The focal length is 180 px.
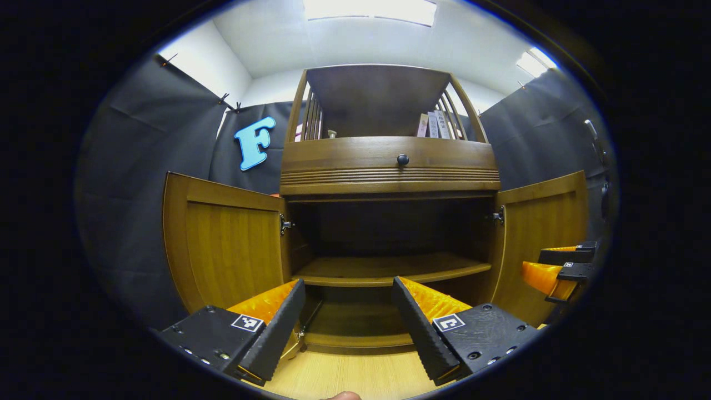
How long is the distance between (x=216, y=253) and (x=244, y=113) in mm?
1084

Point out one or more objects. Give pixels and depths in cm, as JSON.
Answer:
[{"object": "shoe cabinet", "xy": [389, 222], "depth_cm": 68.7}]

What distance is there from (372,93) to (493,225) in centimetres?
69.1

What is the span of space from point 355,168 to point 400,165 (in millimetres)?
93

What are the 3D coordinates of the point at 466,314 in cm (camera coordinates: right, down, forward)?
(5.8, 6.5, 6.0)

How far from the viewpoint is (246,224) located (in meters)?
0.253

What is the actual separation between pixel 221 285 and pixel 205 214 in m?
0.119

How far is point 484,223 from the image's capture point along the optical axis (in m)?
0.377

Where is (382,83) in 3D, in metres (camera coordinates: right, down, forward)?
(0.115, -0.535, 0.540)

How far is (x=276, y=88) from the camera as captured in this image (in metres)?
1.206

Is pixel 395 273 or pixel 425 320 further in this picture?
pixel 395 273

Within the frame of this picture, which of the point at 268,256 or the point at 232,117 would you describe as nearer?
the point at 268,256

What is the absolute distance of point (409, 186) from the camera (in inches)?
13.48

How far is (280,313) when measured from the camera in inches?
3.30

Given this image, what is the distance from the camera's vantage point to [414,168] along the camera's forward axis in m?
0.351

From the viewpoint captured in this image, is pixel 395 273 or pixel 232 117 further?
pixel 232 117

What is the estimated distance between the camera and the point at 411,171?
349 millimetres

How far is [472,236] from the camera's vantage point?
439mm
